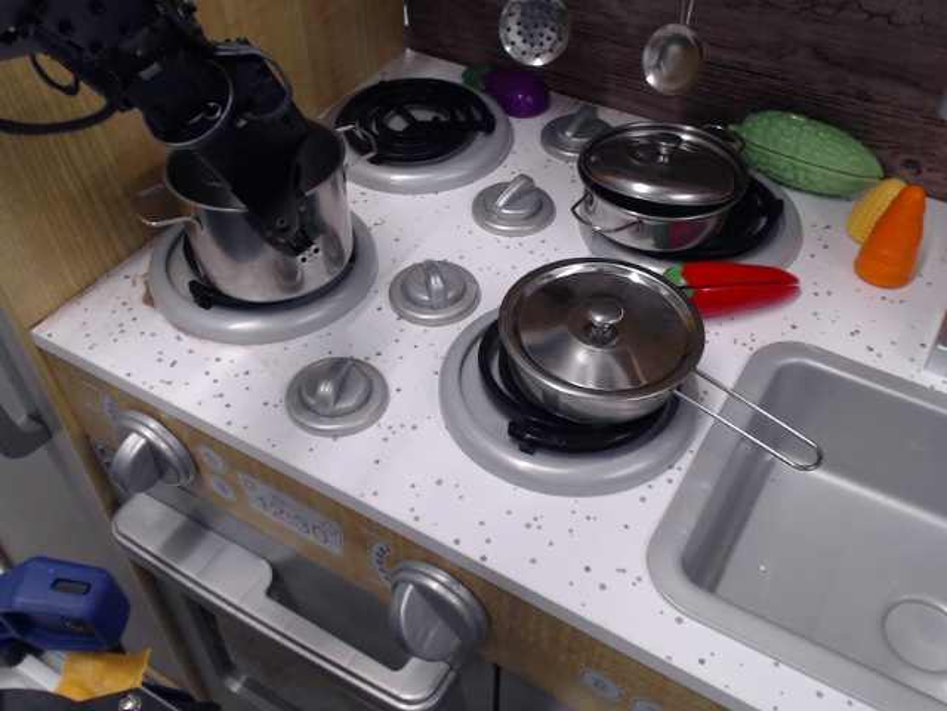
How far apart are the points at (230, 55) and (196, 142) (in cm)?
4.0
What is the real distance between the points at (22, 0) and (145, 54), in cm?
8.2
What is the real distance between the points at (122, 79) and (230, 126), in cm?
5.1
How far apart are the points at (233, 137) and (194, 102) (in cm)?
2.6
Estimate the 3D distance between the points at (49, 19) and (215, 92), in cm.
9.2
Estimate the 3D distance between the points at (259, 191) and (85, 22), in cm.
12.4
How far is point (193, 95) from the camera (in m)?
0.35
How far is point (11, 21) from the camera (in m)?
0.26
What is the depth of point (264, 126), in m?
0.39
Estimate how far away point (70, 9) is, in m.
0.27
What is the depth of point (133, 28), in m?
0.31
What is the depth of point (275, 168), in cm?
40.3
